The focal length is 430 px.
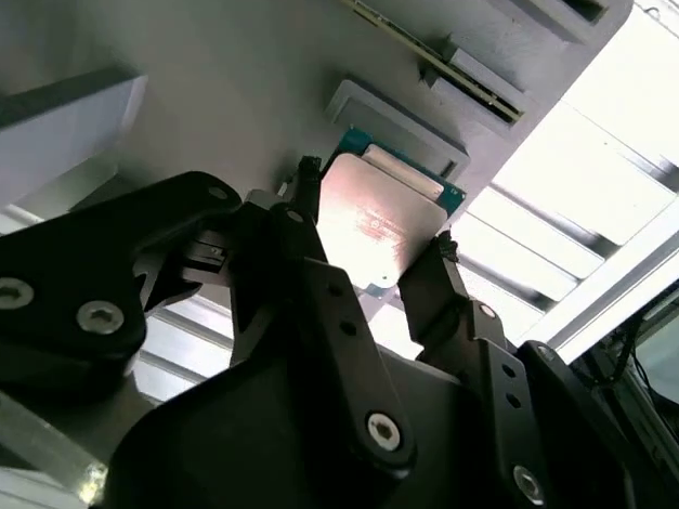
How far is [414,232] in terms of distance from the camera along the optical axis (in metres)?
0.144

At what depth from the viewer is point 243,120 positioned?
0.573 ft

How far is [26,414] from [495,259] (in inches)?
7.70

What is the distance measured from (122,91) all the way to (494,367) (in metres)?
0.159

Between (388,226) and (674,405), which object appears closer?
(388,226)

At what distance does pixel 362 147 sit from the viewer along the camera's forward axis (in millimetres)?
137

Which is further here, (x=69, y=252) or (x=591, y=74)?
(x=591, y=74)

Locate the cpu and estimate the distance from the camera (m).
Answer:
(380, 222), 0.143 m

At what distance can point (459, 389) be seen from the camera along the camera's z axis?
89 millimetres

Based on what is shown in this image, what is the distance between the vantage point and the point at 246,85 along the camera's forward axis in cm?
16.7

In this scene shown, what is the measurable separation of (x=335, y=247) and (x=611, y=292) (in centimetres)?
15.5

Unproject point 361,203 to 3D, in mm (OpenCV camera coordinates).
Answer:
(7, -17, 139)

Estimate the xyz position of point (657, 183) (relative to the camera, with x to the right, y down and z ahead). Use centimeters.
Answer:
(13.7, -3.1, 18.4)

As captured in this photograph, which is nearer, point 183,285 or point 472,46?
point 183,285

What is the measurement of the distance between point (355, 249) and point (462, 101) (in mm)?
62

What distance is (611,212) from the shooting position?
0.192 m

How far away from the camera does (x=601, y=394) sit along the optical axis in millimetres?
958

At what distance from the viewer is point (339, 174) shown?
0.135m
